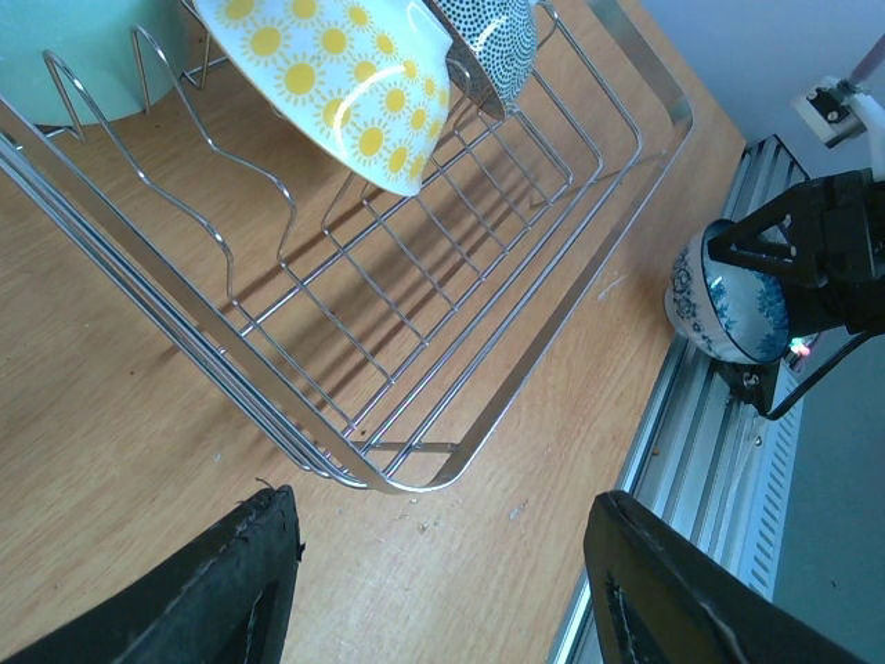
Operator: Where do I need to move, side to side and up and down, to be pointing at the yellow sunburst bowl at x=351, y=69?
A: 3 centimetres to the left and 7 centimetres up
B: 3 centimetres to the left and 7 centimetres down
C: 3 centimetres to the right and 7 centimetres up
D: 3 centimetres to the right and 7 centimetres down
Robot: A
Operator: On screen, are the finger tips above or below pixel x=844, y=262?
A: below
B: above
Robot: A
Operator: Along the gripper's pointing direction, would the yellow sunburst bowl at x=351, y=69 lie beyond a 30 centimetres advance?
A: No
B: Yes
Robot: A
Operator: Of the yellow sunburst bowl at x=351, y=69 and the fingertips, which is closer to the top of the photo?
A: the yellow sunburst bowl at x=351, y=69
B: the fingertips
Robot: A
